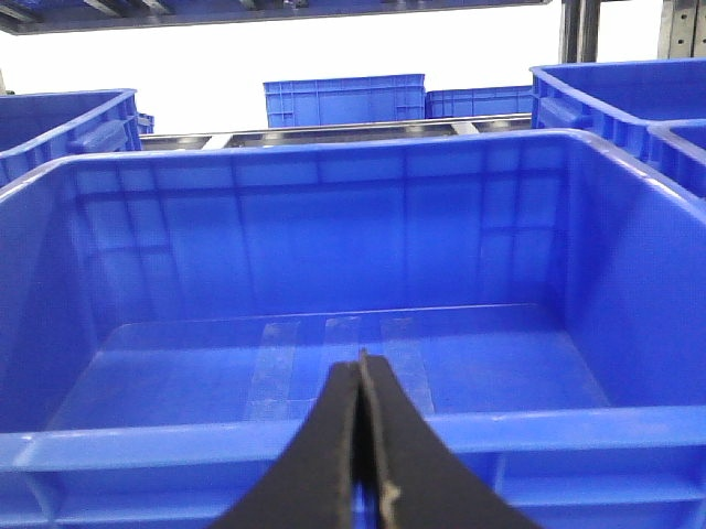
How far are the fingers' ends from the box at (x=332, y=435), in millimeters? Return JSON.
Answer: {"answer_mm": 34}
